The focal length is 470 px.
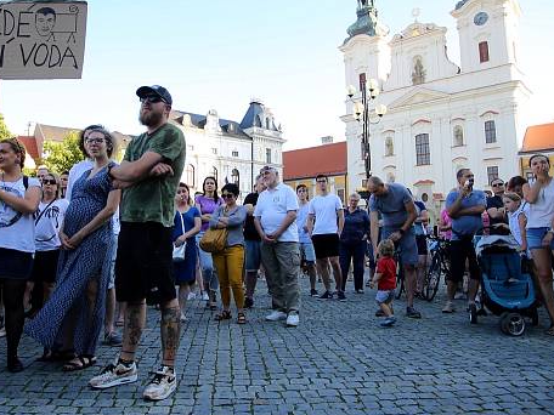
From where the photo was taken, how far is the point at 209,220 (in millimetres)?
6955

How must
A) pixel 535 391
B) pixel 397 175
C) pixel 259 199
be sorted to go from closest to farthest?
1. pixel 535 391
2. pixel 259 199
3. pixel 397 175

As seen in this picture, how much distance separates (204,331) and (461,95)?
47.0m

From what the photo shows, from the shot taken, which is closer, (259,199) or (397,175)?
(259,199)

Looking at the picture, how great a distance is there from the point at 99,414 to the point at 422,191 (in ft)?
157

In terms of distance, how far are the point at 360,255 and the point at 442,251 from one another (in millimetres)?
1574

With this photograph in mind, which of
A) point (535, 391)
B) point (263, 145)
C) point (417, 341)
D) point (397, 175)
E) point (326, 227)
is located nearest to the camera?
point (535, 391)

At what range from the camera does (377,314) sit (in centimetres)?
673

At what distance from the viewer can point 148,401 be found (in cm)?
320

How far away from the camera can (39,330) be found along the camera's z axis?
3.94m

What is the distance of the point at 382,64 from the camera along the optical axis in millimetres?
52257

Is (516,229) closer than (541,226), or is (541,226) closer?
(541,226)

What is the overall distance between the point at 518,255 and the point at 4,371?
5787mm

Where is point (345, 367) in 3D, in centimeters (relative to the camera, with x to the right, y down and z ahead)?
(57, 136, 416)

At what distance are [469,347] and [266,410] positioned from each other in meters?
2.75

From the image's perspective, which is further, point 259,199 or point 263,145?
point 263,145

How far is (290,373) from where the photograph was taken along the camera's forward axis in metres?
3.95

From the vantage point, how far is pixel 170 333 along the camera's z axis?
3498 mm

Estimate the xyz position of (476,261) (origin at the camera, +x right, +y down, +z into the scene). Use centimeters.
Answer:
(271, 73, 675)

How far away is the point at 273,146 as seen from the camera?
248 feet

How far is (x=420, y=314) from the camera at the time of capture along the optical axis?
6.99m

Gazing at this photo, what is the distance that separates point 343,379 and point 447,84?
163ft

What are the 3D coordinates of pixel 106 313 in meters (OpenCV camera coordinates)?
(-2.01, 1.24, 5.41)
